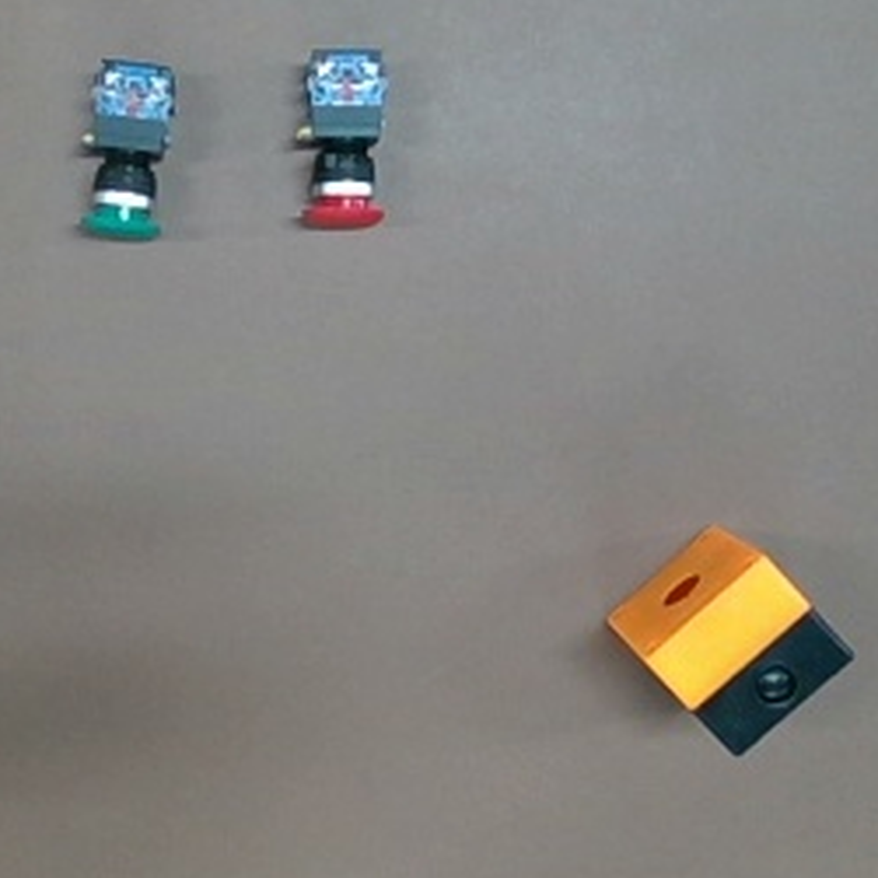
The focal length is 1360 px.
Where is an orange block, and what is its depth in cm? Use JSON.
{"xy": [718, 603], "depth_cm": 60.5}
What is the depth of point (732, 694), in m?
0.610
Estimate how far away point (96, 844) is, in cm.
70.7
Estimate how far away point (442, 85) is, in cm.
64.8
